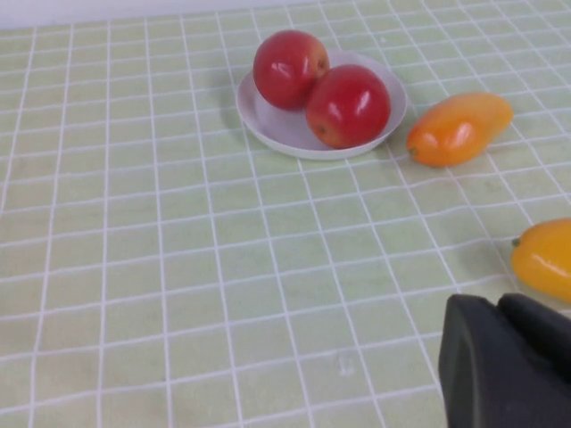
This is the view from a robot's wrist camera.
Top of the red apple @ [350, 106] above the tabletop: 7cm
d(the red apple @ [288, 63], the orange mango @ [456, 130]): 18cm
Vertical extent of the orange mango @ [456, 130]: 5cm
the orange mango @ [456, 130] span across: 6cm
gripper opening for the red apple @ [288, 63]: 7cm
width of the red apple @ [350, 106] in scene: 8cm
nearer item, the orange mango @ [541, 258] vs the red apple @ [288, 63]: The orange mango
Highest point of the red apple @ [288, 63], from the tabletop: 8cm
